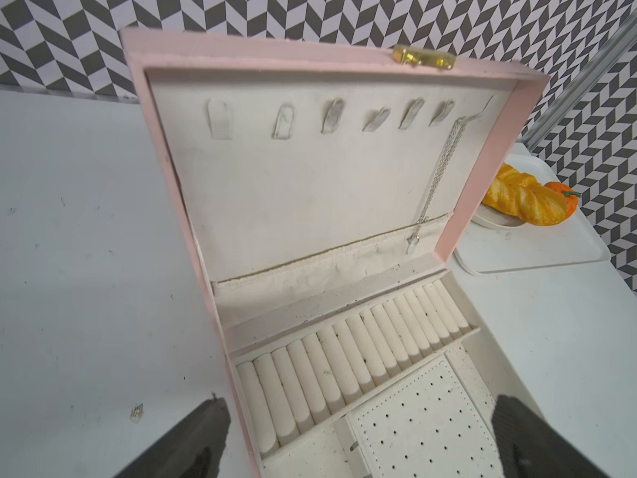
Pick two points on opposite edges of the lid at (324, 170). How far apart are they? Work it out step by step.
Physical size ~ 13.1 cm
Opposite edges: (318, 252), (335, 44)
Size in the image = sqrt((335 - 318)**2 + (252 - 44)**2) = 209 px
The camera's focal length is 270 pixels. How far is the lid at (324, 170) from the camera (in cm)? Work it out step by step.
Depth = focal length * physical size / size in the image = 270 * 13.1 / 209 = 16.9 cm
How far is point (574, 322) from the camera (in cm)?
43.1
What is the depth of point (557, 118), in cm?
64.9
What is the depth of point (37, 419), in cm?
20.8
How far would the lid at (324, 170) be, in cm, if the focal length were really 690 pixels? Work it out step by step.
Depth = focal length * physical size / size in the image = 690 * 13.1 / 209 = 43.2 cm
